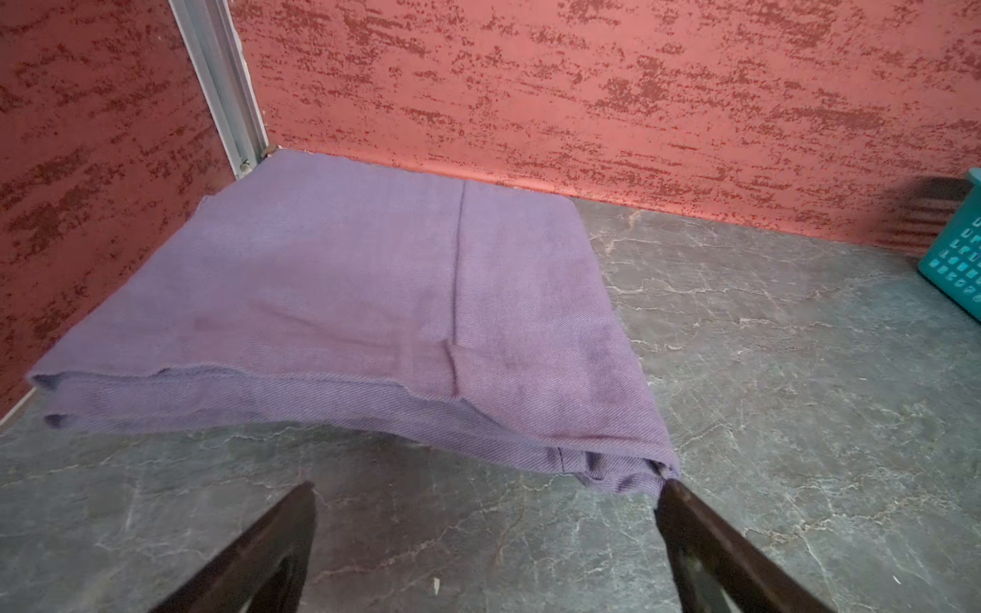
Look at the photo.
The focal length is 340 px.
how much distance between gripper fingers and the purple cloth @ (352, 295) Close to 18.8 centimetres.
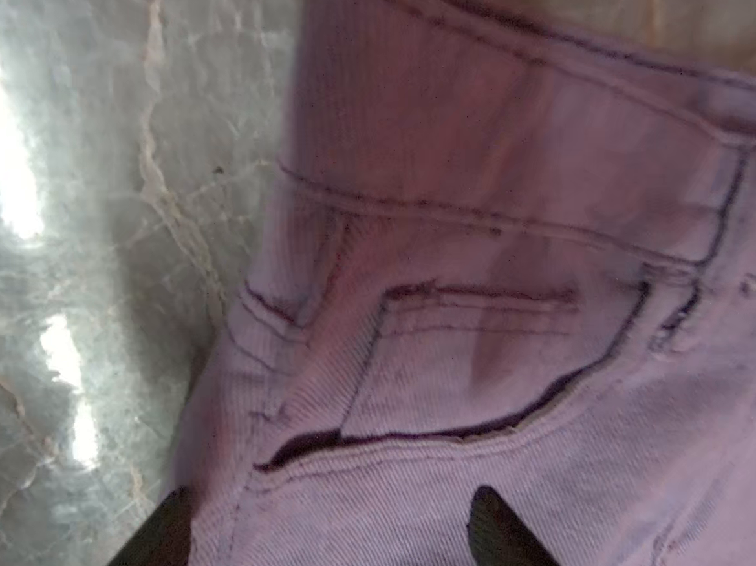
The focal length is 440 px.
how much distance between gripper fingers and the purple cloth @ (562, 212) Close to 8.5 centimetres.
